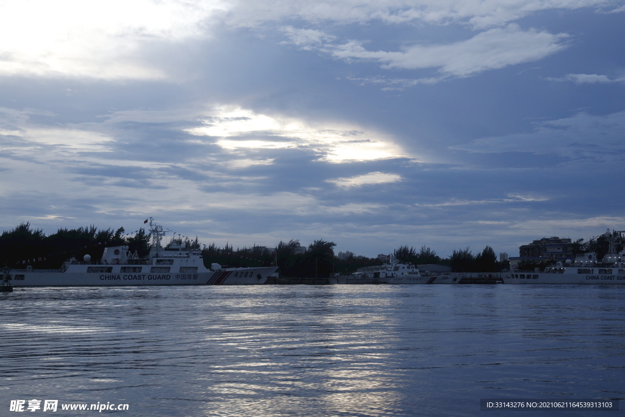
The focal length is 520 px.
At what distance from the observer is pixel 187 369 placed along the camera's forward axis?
560 inches

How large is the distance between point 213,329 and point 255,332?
225cm

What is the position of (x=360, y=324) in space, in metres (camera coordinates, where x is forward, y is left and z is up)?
(26.52, -2.45, -5.93)

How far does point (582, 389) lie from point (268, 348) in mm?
9914

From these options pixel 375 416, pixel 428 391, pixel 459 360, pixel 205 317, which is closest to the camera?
pixel 375 416

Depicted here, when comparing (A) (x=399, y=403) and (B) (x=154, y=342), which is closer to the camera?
(A) (x=399, y=403)

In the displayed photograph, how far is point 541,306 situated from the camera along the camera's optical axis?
40062 mm

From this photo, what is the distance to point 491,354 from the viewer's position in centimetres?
1692

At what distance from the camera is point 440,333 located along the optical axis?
22328mm

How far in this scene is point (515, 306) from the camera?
132 ft

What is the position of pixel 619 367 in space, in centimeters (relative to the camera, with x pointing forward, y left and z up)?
(1497, -885, -458)

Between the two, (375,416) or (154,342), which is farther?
(154,342)

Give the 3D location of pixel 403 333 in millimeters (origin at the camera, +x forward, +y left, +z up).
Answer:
(22375, -3910, -5397)

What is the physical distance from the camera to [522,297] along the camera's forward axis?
54500 millimetres

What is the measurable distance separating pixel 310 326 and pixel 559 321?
13591 millimetres

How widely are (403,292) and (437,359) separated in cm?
5197

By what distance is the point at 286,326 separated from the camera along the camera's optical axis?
25.7m

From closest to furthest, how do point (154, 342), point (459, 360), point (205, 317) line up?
point (459, 360), point (154, 342), point (205, 317)

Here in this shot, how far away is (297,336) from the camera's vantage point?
21.7 m

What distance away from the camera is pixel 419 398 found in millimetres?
11328

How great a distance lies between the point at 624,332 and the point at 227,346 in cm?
1758

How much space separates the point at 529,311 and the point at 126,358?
92.4 feet

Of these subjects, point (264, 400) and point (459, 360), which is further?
point (459, 360)
